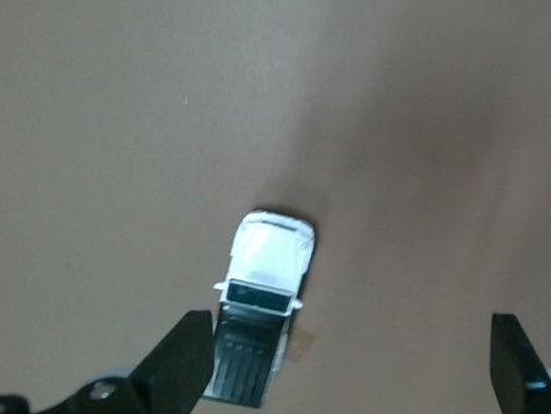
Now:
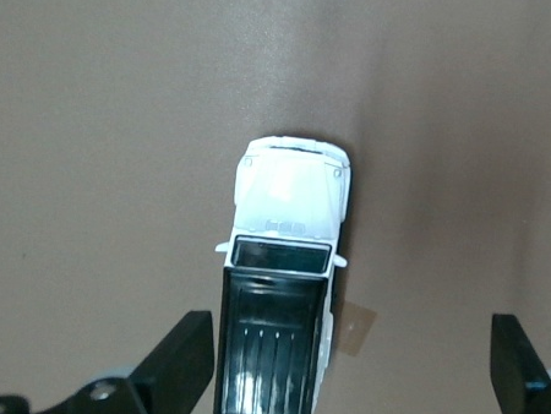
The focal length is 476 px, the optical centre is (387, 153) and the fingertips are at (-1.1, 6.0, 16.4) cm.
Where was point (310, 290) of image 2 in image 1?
[275, 323]
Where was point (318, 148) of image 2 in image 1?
[294, 225]
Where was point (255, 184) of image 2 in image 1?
[247, 246]
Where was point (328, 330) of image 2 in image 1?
[282, 345]
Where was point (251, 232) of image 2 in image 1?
[240, 278]
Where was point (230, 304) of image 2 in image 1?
[221, 326]
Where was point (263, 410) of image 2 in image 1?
[232, 397]
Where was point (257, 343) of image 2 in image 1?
[236, 354]
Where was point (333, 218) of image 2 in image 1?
[297, 274]
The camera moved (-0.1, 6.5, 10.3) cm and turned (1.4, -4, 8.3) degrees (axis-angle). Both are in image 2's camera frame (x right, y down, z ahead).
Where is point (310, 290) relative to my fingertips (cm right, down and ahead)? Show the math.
Match in image 1: (275, 323)
Lens distortion: small
Corrected for the turn = (275, 323) rotated by (-1.4, 4, -8.3) degrees = (335, 346)
Shift in y = 346 - 290 = 56 px
Pixels from centre = 346 - 153 = 193 px
Depth = (focal length * move down - pixels from centre * move ahead) / shift = (476 * 6.5 - 193 * 10.3) / 56 = (3094 - 1987.9) / 56 = 1106.1 / 56 = 19.8 cm
Right of the camera = (x - centre x) * depth / focal length = (310 - 387) * 19.8 / 476 = -3.2 cm
Down from the camera = (y - centre y) * depth / focal length = (290 - 153) * 19.8 / 476 = 5.7 cm
Offset = (right, down, depth) - fingertips = (-3.2, 5.7, 19.8) - (-1.1, 6.0, 16.4) = (-2.1, -0.3, 3.4) cm
Between the fingers? no
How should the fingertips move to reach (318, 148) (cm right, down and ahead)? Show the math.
Match in image 1: (294, 225)
Lens distortion: small
Corrected for the turn = (294, 225) rotated by (-1.4, 4, -8.3) degrees = (340, 246)
Shift in y = 246 - 148 = 98 px
Pixels from centre = 246 - 153 = 93 px
Depth = (focal length * move down - pixels from centre * move ahead) / shift = (476 * 6.5 - 93 * 10.3) / 98 = (3094 - 957.9) / 98 = 2136.1 / 98 = 21.8 cm
Right of the camera = (x - centre x) * depth / focal length = (318 - 387) * 21.8 / 476 = -3.2 cm
Down from the camera = (y - centre y) * depth / focal length = (148 - 153) * 21.8 / 476 = -0.2 cm
Offset = (right, down, depth) - fingertips = (-3.2, -0.2, 21.8) - (-1.1, 6.0, 16.4) = (-2.1, -6.2, 5.4) cm
Between the fingers? no
